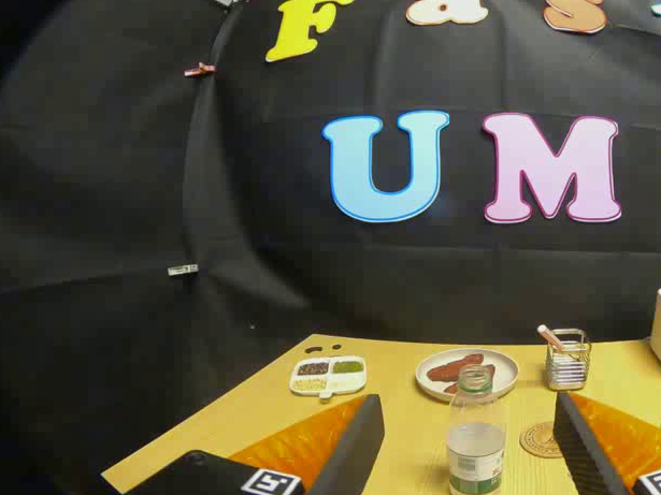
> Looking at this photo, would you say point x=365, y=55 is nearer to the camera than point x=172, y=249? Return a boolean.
True
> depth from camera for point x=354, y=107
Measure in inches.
33.5
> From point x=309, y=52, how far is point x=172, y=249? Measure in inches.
29.4
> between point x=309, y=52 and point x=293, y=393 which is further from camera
point x=309, y=52
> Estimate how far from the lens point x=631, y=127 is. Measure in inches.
23.1
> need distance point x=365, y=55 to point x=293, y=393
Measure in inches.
37.0
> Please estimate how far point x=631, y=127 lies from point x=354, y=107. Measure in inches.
28.4
